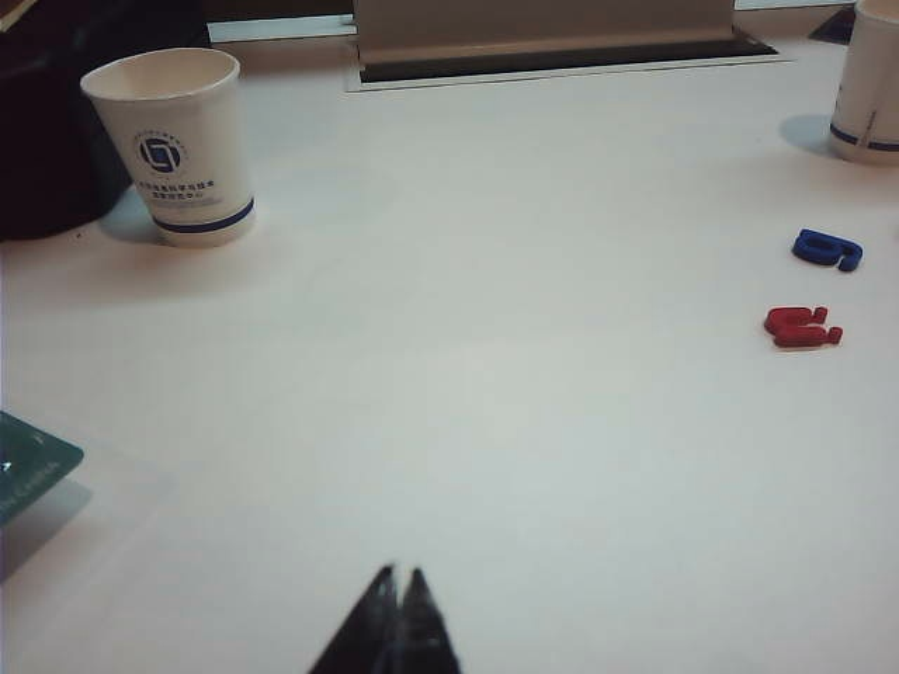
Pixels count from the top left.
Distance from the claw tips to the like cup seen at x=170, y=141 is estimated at 11.0 in.
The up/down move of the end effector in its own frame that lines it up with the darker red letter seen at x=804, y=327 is 2.1 in down.
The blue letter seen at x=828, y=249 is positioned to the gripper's right.
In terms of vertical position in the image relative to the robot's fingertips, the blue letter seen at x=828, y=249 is further up.
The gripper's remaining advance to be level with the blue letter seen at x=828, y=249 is 9.9 in.
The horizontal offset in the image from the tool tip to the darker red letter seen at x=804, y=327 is 6.2 in right.
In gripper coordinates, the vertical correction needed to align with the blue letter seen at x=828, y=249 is 1.7 in down.
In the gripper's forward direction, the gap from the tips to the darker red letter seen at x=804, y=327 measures 7.3 in.
